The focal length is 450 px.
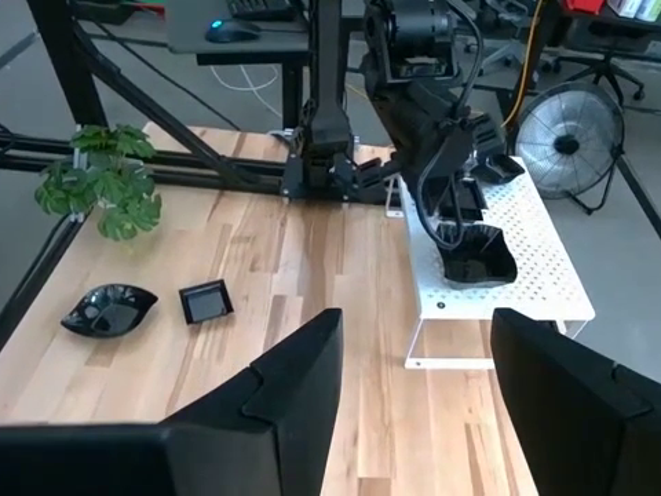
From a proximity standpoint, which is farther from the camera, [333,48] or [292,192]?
[292,192]

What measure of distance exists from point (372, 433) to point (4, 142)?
81.4cm

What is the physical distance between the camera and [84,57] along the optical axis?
0.67 m

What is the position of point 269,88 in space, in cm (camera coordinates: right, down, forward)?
(-36.6, -97.2, 277.7)

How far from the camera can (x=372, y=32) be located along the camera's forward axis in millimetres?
420

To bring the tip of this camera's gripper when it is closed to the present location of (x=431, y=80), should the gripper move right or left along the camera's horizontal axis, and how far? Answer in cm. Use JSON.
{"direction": "right", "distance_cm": 7.4}

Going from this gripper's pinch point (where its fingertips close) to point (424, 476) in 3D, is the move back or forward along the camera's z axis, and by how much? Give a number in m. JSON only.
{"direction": "forward", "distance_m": 0.401}

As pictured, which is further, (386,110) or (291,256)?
(291,256)

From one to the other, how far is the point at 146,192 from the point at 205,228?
0.10m

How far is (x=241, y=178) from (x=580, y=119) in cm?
173.0

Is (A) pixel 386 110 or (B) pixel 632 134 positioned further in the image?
(B) pixel 632 134

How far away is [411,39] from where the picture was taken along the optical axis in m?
0.40

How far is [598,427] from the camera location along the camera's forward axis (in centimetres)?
6.0

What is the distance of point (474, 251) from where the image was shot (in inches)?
21.61

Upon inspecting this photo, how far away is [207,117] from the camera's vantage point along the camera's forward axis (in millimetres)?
2524

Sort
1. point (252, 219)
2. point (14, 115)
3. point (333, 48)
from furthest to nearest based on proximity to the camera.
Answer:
point (14, 115) > point (252, 219) > point (333, 48)

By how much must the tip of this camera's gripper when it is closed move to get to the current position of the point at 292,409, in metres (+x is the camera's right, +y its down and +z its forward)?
(-0.028, 0.005, -0.042)

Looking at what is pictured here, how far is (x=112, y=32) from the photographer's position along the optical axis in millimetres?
3136

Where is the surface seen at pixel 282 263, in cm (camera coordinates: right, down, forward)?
(-7.3, 2.5, 71.9)

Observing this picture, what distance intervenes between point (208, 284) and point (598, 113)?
1948 millimetres

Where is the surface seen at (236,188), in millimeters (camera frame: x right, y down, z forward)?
(-167, -108, 829)

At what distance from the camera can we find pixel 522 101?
8.788ft

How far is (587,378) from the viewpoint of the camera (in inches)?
2.56

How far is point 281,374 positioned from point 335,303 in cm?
60.2

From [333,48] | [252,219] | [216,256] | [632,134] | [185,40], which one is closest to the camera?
[333,48]

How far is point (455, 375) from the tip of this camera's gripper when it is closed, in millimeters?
536

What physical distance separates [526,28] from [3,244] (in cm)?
331.0
